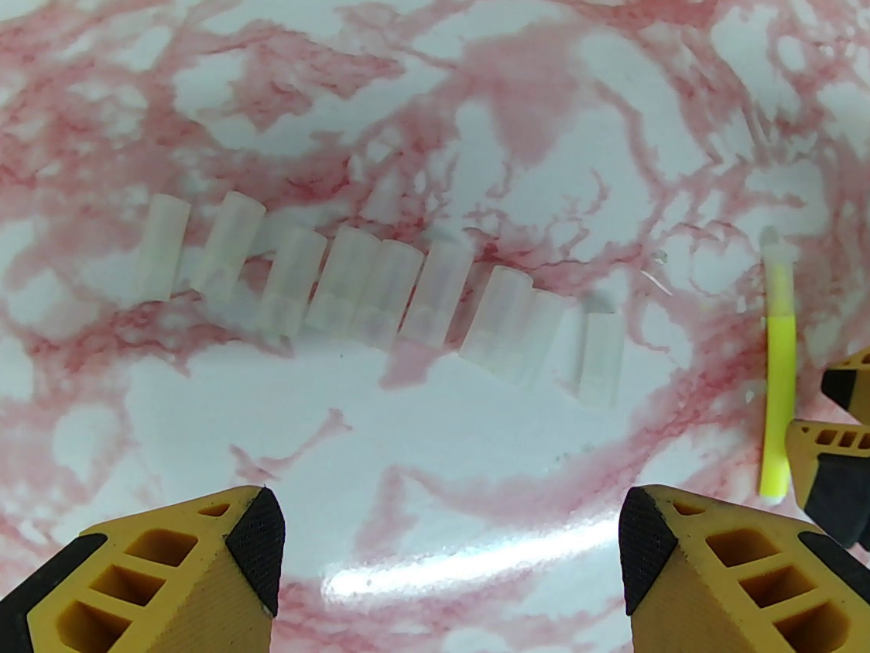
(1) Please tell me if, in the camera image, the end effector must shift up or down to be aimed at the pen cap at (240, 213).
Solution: Up
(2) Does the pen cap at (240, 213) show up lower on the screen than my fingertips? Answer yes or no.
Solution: No
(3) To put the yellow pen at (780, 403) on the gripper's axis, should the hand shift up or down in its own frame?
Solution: Down
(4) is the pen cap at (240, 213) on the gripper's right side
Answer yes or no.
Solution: No
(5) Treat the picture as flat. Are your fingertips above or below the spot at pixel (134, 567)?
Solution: Above
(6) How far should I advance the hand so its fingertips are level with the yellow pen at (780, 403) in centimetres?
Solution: Around 8.5 cm
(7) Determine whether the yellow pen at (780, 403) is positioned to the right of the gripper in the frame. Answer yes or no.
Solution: Yes
